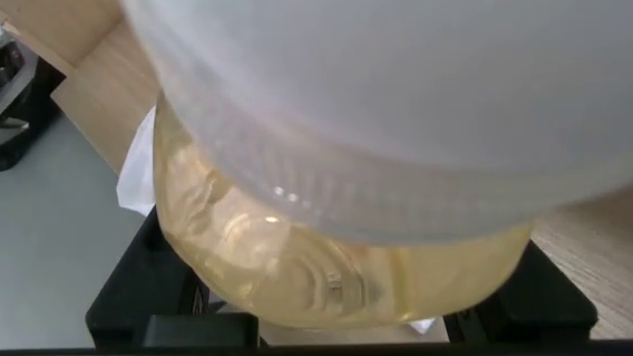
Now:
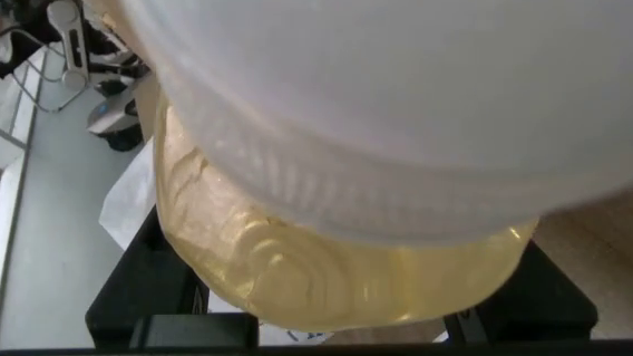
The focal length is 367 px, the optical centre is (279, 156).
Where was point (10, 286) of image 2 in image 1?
out of view
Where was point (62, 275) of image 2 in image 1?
out of view
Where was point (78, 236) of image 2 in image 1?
out of view
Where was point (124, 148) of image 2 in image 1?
[2, 168]
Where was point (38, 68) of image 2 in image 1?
out of view
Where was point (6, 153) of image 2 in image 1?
out of view
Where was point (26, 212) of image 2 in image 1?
out of view
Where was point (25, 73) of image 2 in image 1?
out of view
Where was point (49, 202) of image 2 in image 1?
out of view
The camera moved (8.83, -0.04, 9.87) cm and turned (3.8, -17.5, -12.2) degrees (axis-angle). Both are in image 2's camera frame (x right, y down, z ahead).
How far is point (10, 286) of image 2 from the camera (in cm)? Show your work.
Same point in image 1: out of view, so can't triangulate
Estimated depth ~ 172.3 cm
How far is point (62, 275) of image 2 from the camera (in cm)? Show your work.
Same point in image 1: out of view, so can't triangulate
Estimated depth ~ 161.6 cm
